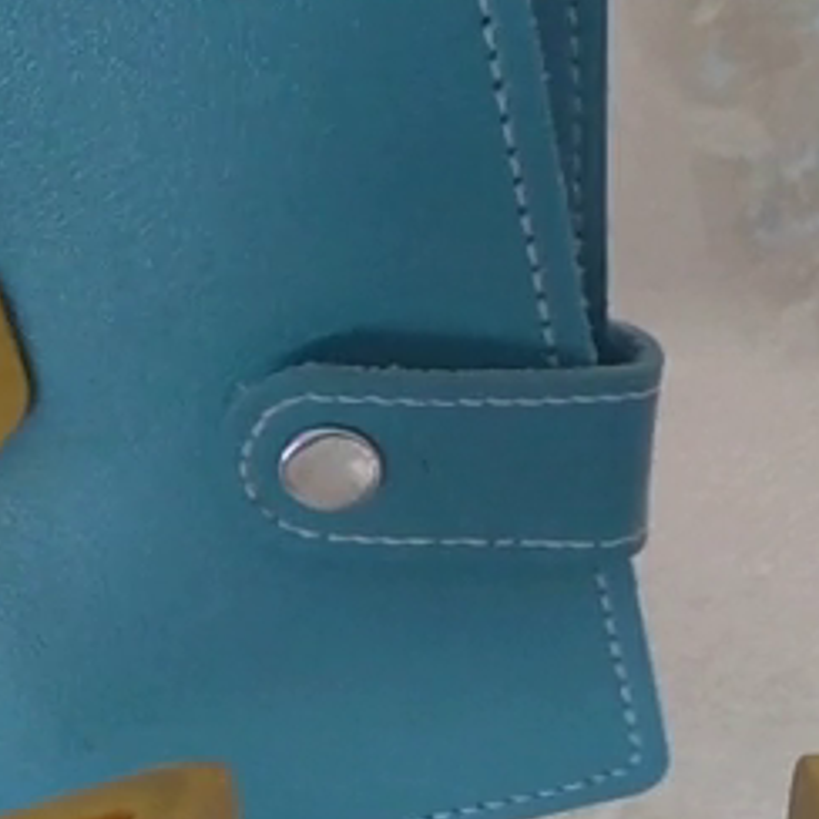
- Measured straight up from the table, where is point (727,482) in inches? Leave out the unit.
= 0
